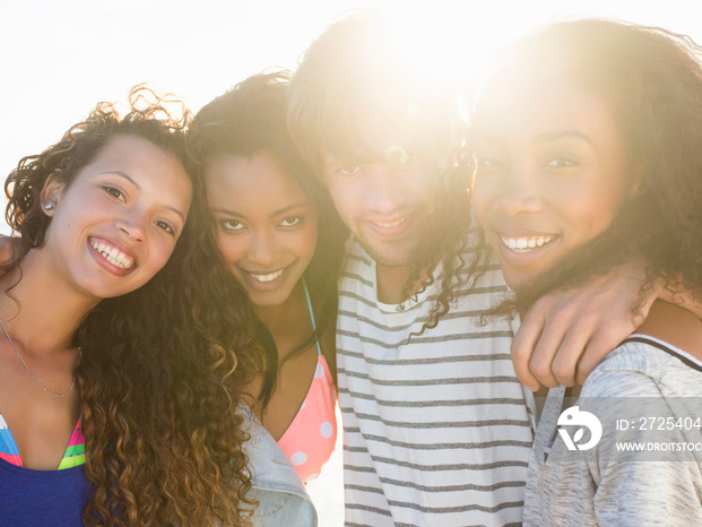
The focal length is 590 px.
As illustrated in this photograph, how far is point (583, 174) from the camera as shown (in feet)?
7.04

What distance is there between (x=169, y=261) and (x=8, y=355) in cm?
83

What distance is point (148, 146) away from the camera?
112 inches

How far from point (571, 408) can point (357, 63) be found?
6.23 ft

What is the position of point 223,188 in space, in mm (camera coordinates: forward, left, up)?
(2951, 637, 375)

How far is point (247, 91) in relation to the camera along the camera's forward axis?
3241 millimetres

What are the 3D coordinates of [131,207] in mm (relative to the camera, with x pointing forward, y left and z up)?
(2685, 993, 254)

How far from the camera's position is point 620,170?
2.16 m

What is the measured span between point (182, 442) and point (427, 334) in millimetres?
1255

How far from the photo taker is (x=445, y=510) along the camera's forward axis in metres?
2.51

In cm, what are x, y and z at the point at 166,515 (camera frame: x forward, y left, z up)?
(272, 84, -115)

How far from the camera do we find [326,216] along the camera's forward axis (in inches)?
127

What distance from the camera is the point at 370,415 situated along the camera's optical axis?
2.79 m

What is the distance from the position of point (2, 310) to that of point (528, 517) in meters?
2.33

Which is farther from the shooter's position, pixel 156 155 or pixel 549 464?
pixel 156 155

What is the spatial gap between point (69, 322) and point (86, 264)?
0.36 m

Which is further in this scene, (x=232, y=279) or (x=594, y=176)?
(x=232, y=279)

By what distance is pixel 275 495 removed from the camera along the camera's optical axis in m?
2.92

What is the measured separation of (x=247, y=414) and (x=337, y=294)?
0.76 m

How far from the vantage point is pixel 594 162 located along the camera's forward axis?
2.13 m

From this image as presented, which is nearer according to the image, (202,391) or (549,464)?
(549,464)

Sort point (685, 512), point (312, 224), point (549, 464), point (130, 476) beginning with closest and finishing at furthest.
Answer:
point (685, 512) → point (549, 464) → point (130, 476) → point (312, 224)

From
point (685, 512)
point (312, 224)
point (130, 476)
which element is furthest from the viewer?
point (312, 224)
